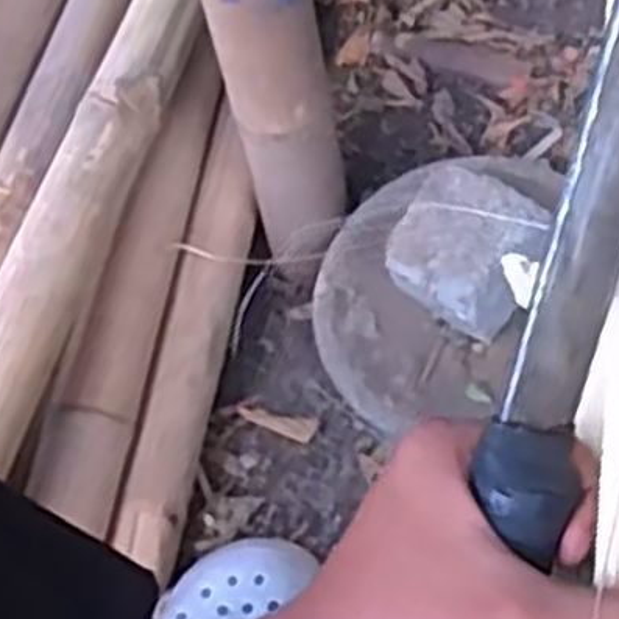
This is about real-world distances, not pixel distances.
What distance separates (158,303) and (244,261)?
0.280 ft

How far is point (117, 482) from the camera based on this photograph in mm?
882

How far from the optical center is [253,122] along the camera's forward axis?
32.19 inches

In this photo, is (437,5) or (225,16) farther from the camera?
(437,5)

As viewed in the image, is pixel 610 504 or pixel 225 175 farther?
pixel 225 175

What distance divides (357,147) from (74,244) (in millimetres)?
304

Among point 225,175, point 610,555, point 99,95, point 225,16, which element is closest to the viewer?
point 610,555

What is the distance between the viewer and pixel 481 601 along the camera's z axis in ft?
1.084

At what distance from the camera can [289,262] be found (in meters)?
0.996

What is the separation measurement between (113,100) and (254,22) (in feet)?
0.631

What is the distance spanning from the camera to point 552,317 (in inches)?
13.80

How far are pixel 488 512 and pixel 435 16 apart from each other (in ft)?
2.675

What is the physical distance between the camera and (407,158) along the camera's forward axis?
1.029 meters

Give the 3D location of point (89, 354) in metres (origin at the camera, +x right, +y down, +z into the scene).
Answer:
(-0.159, 0.031, 0.885)

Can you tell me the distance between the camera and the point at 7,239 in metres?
0.872

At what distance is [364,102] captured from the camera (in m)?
1.063

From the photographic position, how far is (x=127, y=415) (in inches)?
35.05

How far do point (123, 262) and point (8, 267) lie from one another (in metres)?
0.106

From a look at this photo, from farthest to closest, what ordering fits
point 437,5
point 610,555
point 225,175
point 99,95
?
point 437,5 → point 225,175 → point 99,95 → point 610,555

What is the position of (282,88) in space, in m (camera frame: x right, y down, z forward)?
(-0.019, -0.152, 0.793)

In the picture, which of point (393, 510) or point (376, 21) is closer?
point (393, 510)

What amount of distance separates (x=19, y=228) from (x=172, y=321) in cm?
14.3

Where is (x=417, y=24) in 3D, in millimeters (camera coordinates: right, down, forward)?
(102, -273, 1089)
